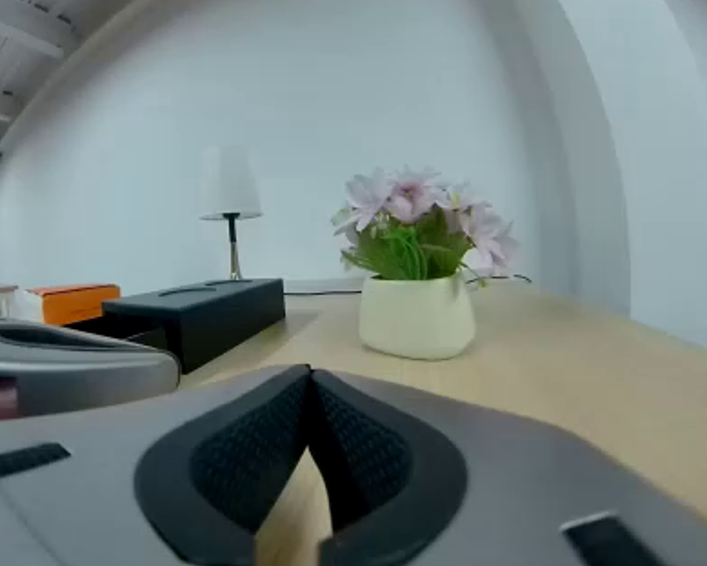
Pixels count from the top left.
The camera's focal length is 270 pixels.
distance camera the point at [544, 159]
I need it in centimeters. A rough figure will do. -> 76 centimeters
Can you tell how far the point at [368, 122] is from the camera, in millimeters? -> 842 millimeters
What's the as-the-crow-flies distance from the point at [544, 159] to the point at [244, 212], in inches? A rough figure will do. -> 37 inches
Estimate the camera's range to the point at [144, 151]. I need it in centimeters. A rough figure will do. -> 98 centimeters
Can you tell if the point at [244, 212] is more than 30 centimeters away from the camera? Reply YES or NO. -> YES
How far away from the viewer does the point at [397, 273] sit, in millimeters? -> 289 millimeters
